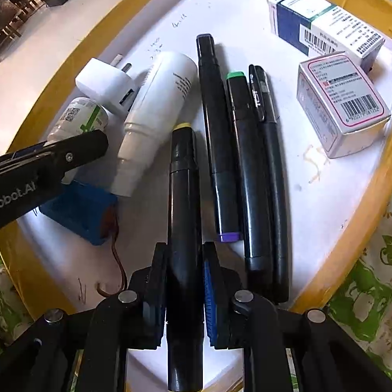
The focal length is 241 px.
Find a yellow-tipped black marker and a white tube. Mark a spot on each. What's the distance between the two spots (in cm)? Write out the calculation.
Yellow-tipped black marker: pixel (184, 238), depth ~ 10.3 cm
White tube: pixel (154, 120), depth ~ 13.3 cm
Offset across the image ~ 6.3 cm
Depth offset = 13.3 - 10.3 = 3.0 cm
Distance = sqrt(offset across the image**2 + depth offset**2) = sqrt(6.3**2 + 3.0**2) = 7.0 cm
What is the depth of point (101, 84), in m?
0.138
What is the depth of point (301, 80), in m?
0.107
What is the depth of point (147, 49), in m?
0.180
